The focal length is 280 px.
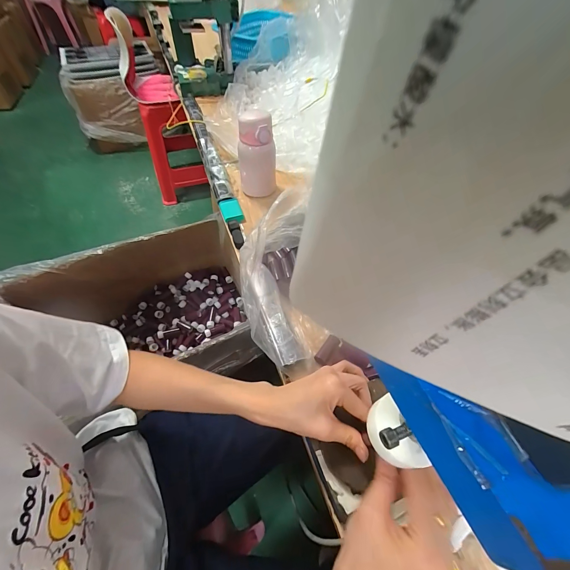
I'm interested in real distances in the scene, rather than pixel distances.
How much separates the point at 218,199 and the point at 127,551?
0.58 metres

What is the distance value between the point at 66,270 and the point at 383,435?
29.88 inches

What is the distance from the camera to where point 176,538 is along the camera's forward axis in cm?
47.5

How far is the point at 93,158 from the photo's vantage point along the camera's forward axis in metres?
2.03

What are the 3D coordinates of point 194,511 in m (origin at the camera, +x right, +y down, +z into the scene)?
(-0.161, 0.404, 0.496)

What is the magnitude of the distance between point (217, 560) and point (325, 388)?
400 mm

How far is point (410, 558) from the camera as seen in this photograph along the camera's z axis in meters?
0.20

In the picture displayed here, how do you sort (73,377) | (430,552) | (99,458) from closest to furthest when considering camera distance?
(430,552) → (73,377) → (99,458)

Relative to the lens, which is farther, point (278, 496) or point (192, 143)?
point (192, 143)

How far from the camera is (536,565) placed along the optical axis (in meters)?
0.08

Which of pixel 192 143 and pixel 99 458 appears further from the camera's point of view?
pixel 192 143

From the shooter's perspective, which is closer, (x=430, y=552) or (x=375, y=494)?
(x=430, y=552)

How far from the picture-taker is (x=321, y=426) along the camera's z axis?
0.30m

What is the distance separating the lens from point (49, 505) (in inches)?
9.00

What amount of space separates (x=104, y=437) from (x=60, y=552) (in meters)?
0.21

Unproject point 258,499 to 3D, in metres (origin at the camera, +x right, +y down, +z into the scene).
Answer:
(-0.082, 0.667, 0.864)

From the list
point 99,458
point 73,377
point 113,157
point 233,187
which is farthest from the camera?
point 113,157

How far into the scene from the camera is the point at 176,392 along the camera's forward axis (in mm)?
349

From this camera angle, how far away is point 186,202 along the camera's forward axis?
1577 mm

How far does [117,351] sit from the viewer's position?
1.186ft

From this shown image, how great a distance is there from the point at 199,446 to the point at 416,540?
0.36 meters

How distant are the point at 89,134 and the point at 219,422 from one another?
2215 mm

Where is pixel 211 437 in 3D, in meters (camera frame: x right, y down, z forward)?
(-0.125, 0.259, 0.472)
